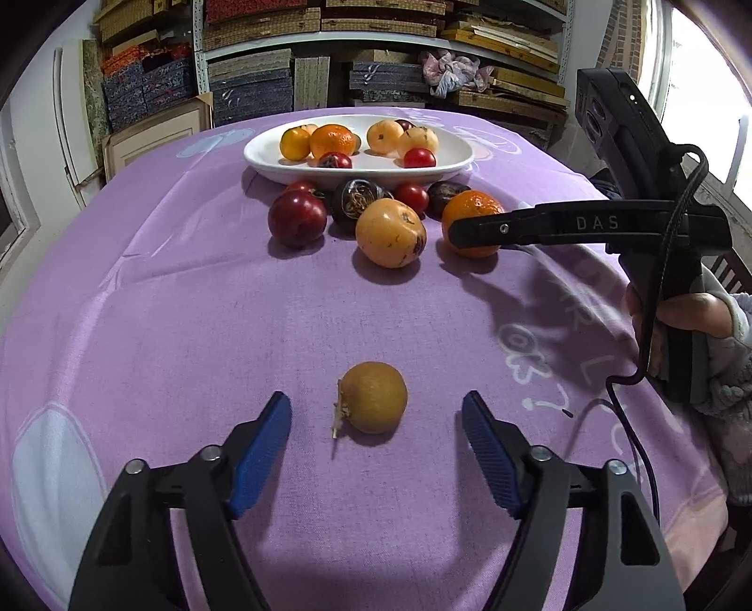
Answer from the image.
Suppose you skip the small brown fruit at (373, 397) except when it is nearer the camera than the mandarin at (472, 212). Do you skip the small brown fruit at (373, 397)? No.
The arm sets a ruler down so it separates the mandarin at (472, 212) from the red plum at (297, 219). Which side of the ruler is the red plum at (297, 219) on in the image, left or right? Left.
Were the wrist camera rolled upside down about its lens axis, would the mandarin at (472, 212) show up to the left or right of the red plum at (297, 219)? Left.
